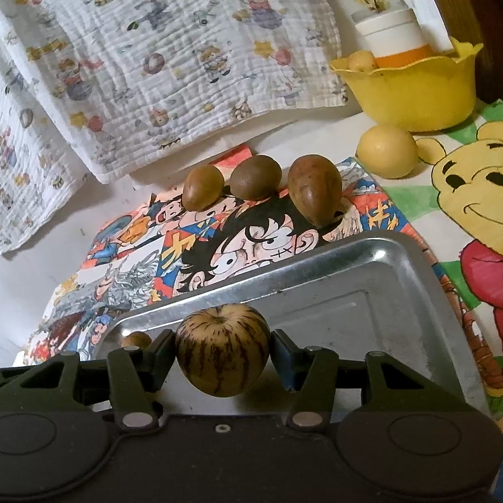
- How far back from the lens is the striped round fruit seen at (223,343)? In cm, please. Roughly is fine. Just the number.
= 11
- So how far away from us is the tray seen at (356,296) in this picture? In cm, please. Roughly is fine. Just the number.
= 18
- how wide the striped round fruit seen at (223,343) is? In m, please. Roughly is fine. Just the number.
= 0.04
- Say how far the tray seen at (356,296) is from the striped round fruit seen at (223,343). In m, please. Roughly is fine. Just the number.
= 0.11
